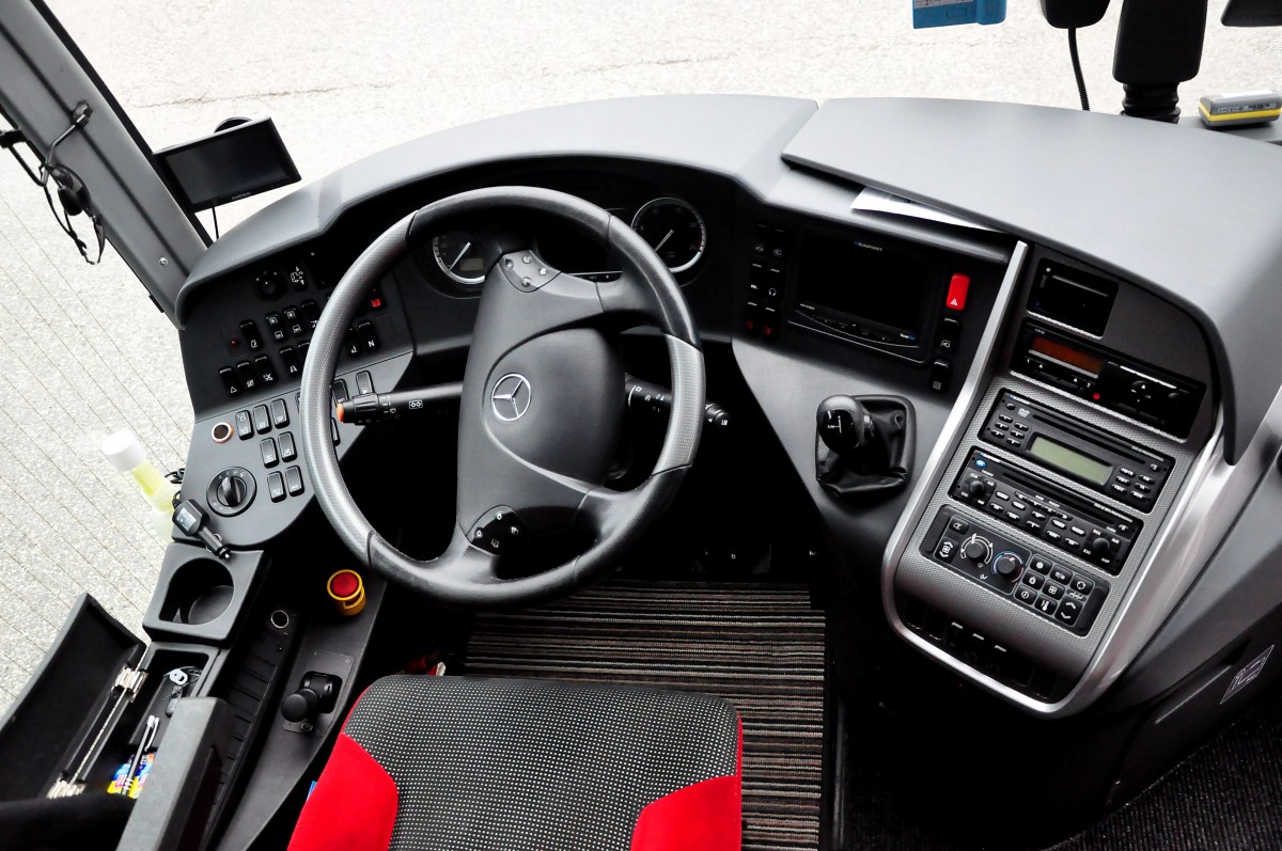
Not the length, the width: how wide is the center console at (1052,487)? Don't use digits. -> twenty-three centimetres
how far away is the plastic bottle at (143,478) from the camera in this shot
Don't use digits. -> one hundred forty-five centimetres
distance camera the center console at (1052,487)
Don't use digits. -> one hundred nineteen centimetres
